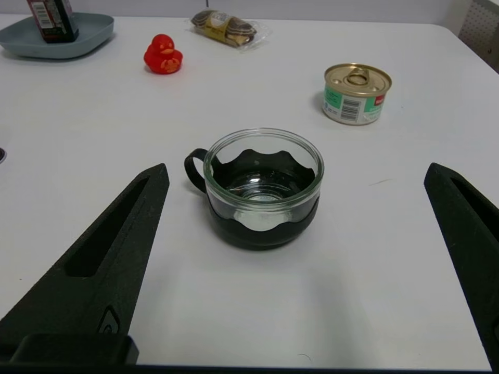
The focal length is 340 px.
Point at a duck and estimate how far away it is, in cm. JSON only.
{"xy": [163, 58], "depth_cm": 40.0}
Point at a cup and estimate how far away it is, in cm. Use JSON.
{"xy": [260, 183], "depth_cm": 25.6}
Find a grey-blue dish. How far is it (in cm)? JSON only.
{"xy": [17, 37], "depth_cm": 46.5}
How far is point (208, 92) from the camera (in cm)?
38.6
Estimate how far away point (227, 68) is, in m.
0.43
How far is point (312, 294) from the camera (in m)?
0.20
